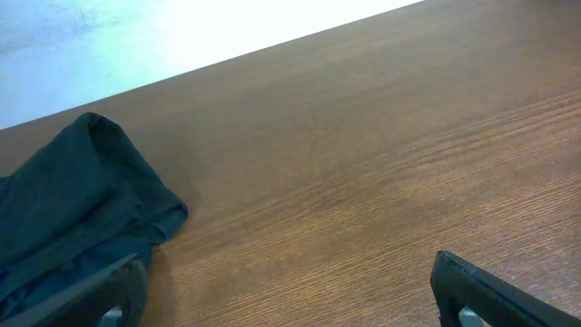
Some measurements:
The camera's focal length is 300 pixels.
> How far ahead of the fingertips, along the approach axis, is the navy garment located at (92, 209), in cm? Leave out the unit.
14.7
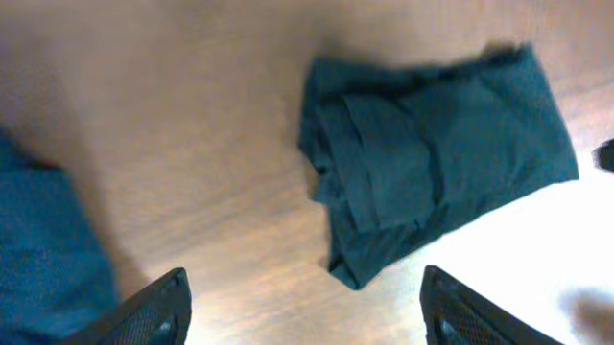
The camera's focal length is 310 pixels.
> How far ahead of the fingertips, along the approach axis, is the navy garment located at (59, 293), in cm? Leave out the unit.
12.2
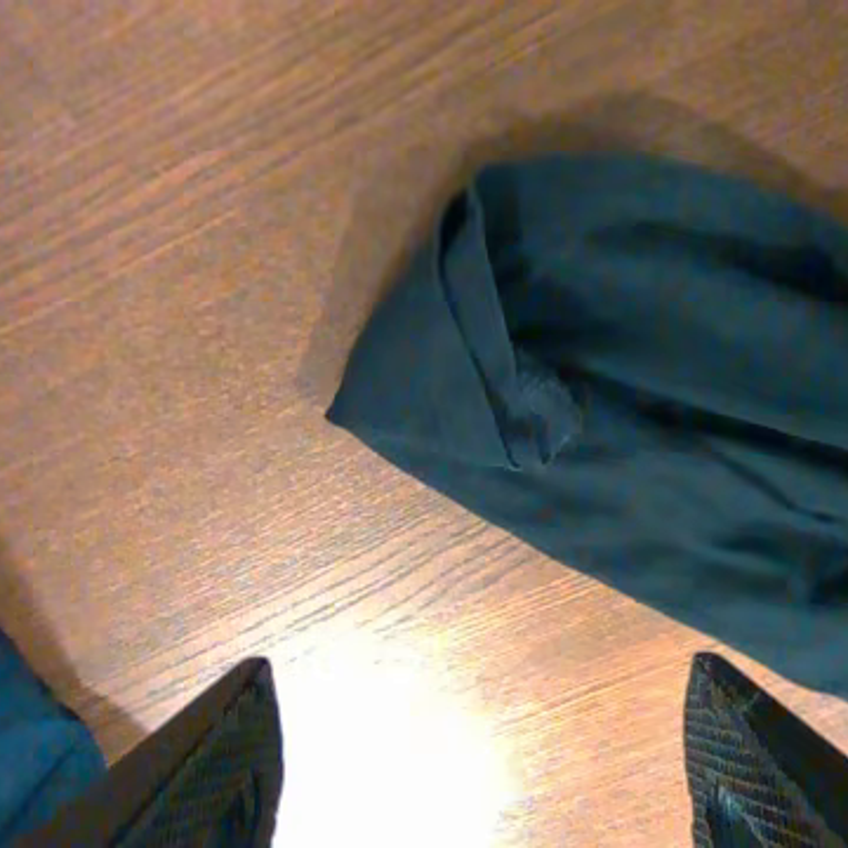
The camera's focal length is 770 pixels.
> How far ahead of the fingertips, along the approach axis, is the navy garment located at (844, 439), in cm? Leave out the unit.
16.2
